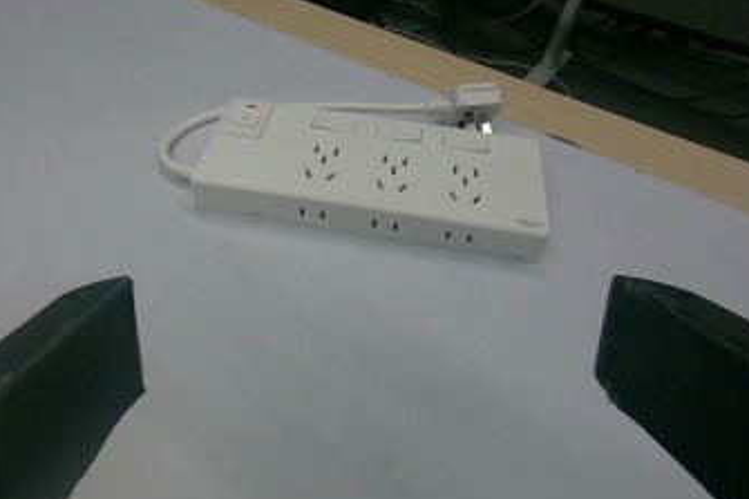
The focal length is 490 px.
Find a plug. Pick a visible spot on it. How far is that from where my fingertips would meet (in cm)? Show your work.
Where the fingertips would meet: at (359, 291), depth ≈ 11.2 cm
Plug: at (475, 97), depth ≈ 33.5 cm
Forward = object depth − fingertip depth = 33.5 − 11.2 = 22.3 cm
Right of the fingertips ≈ 9.8 cm
Down from the fingertips ≈ -12.1 cm
Distance = √(forward² + right² + down²) = √(22.3² + 9.8² + (-12.1)²) = 27.2 cm
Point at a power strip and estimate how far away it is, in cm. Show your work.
Position in the image: (392, 180)
Opposite edges: (204, 151), (544, 202)
Apparent size = √((544 − 204)² + (202 − 151)²) = 344 px
Actual size ≈ 21.1 cm
Depth = focal length × actual size ÷ apparent size = 490 × 21.1 ÷ 344 = 30.1 cm
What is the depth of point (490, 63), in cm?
163.4
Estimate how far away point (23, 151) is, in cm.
34.1
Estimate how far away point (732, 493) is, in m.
0.07
